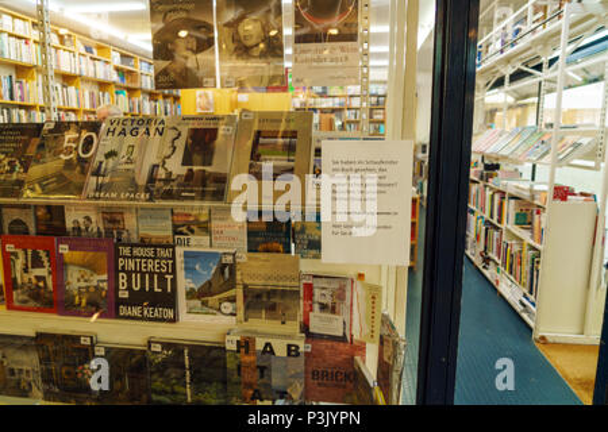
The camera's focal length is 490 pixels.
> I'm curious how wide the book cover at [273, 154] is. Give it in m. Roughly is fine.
About 0.3 m
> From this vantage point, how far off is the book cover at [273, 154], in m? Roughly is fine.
About 1.4 m
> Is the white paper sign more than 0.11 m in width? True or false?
True
